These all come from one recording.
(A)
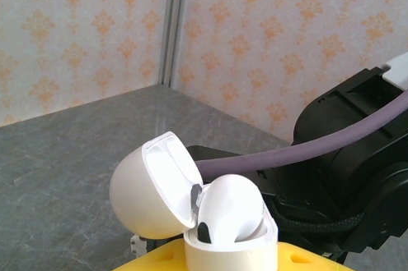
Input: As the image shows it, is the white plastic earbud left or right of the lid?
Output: Right
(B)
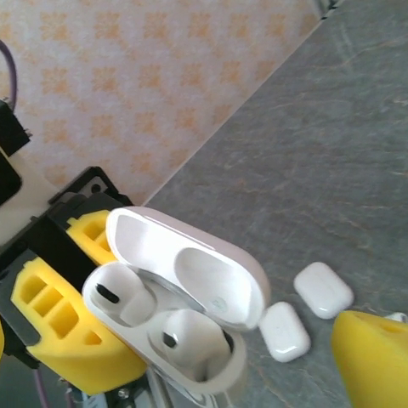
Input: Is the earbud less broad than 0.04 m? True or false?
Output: True
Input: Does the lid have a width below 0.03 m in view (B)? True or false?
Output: True
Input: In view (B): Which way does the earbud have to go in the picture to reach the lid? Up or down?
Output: Up
